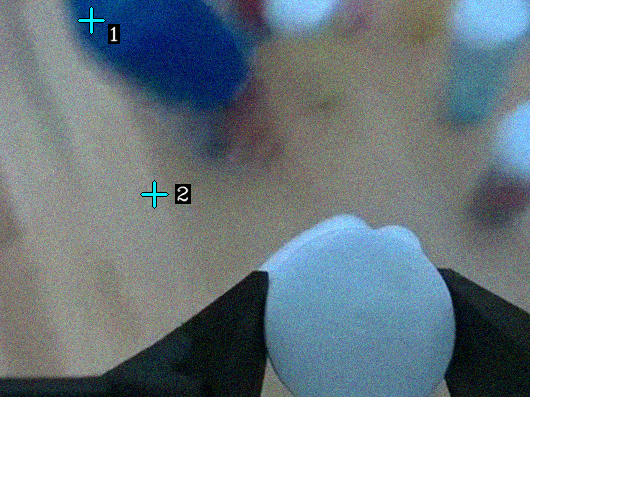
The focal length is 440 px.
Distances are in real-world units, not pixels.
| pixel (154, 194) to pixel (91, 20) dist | 0.15 m |
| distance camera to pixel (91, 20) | 0.14 m |
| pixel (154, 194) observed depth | 0.28 m |
